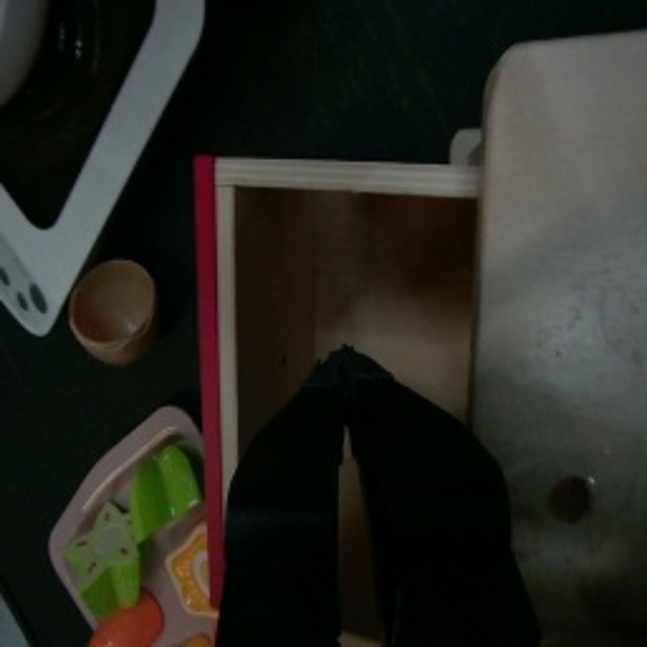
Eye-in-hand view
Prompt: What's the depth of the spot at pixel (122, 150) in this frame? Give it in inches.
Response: 7.2 inches

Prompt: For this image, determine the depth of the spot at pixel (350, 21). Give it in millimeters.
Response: 182 millimeters

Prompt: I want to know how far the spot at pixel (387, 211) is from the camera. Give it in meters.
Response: 0.185 meters

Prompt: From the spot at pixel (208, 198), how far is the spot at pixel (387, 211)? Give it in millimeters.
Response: 93 millimeters

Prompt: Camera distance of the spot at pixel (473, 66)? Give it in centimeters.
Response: 17.3 centimeters

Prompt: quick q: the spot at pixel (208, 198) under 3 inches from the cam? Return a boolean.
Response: false

